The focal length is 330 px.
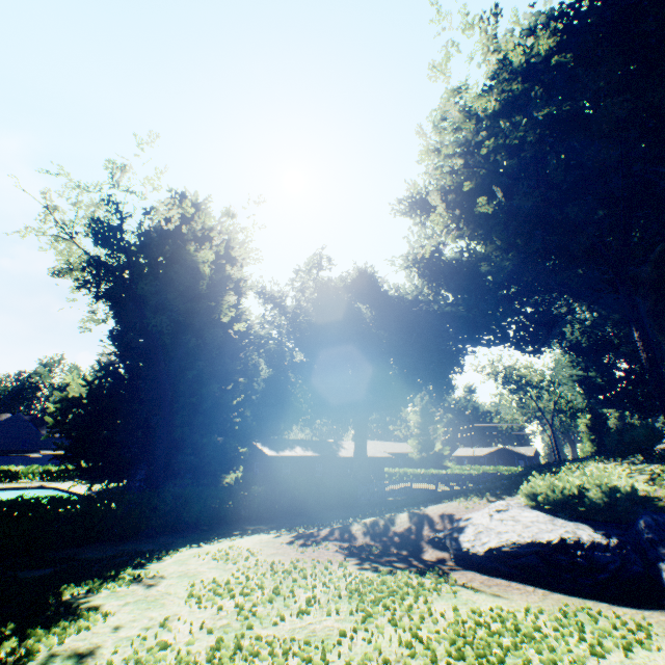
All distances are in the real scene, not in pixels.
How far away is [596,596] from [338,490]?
1998cm

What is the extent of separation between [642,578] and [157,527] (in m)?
16.9

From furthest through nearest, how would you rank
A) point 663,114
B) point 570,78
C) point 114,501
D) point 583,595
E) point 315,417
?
point 315,417, point 663,114, point 570,78, point 114,501, point 583,595

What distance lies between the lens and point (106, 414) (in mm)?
19875

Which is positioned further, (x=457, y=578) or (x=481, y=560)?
(x=481, y=560)

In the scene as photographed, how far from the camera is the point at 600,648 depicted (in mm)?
4703

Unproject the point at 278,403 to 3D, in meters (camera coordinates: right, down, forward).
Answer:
(-6.33, 8.42, 39.31)

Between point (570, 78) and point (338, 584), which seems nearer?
point (338, 584)

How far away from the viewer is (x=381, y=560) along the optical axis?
8.62 metres

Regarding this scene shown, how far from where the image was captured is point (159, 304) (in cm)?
2150

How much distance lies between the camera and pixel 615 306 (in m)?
24.4

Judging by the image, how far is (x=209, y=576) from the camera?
7.35m

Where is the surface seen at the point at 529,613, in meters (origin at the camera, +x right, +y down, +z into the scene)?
(3.38, 4.83, 5.71)

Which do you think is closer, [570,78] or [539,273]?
[570,78]

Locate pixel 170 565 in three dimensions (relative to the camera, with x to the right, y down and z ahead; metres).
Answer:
(-3.96, 5.71, 8.14)

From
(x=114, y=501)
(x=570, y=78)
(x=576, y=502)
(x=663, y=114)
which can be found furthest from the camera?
(x=663, y=114)

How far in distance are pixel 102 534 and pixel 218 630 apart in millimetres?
12691

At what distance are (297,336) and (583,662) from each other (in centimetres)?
3977

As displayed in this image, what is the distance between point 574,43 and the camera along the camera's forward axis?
17719mm

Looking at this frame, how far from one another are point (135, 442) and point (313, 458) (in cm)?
2753

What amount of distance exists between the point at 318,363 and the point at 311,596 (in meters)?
32.2

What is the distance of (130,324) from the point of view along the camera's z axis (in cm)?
2245

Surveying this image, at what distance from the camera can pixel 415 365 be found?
44.9 m
